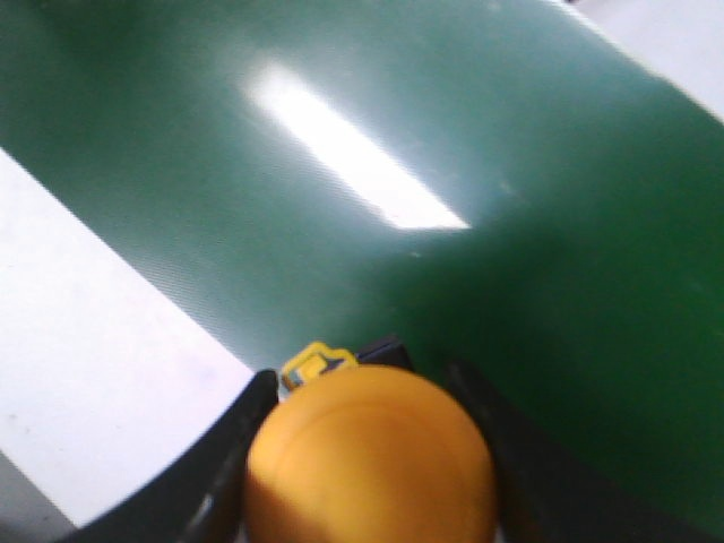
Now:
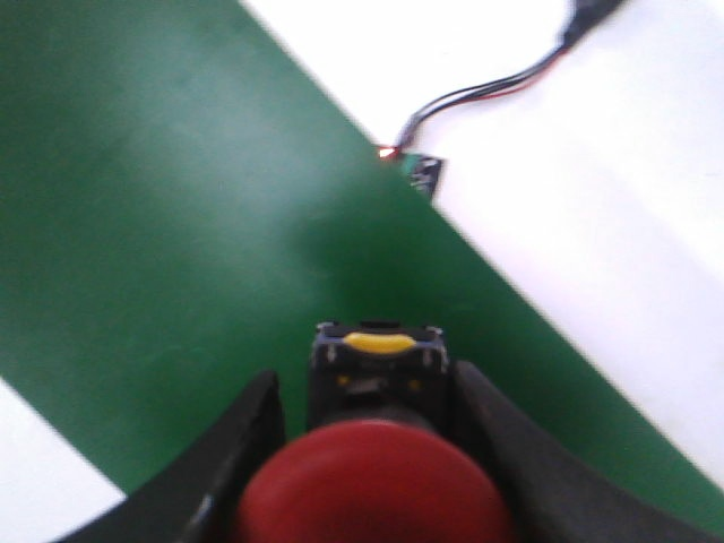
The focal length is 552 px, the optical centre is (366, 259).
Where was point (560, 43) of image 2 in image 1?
out of view
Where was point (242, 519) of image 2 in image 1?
on the gripper
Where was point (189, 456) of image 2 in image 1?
on the gripper
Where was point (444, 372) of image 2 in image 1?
on the gripper
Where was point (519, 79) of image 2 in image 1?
out of view
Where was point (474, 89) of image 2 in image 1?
out of view
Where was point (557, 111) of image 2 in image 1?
out of view
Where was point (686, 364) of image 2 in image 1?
out of view
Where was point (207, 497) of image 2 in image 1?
on the gripper
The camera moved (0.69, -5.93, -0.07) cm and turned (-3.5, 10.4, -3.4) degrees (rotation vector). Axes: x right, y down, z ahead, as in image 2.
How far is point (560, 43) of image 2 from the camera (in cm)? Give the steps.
In image 1: out of view, so can't triangulate
Estimated depth ≈ 25.4 cm
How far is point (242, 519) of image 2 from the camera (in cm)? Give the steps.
In image 1: it moves with the camera, so can't triangulate
Estimated depth ≈ 7.7 cm
